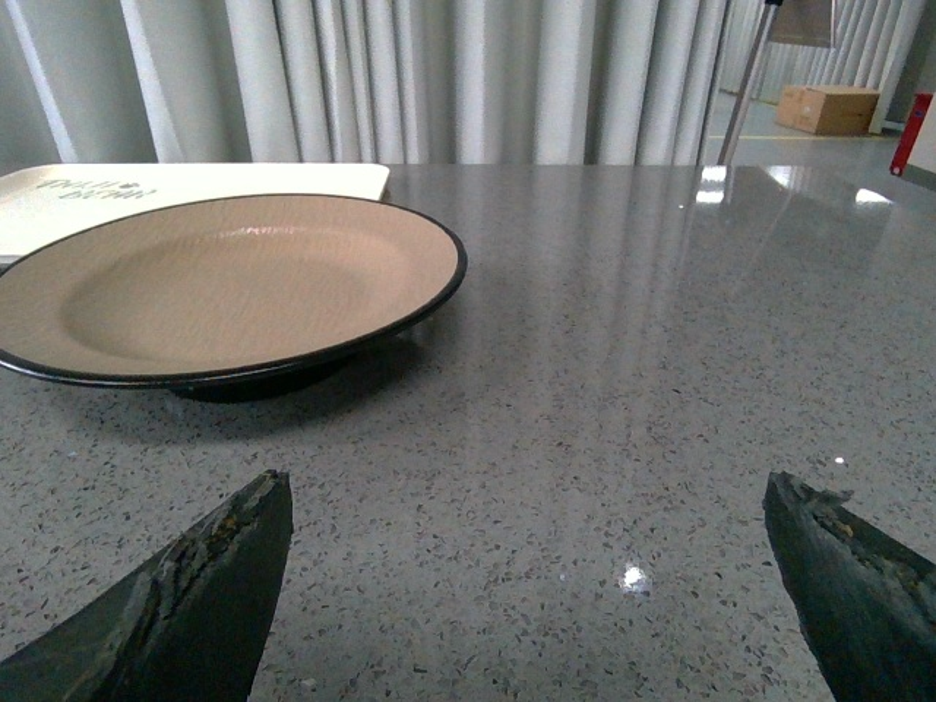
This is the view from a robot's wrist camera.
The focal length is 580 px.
[request] What is the forward (approach-axis) distance from the jaw tips to the plate located at (228, 288)? Give it in inches. Number only.
[reply] 9.1
[request] How far must I translate sideways so my jaws align with the plate located at (228, 288)? Give it in inches. Number only. Positive means left.
[reply] +5.8
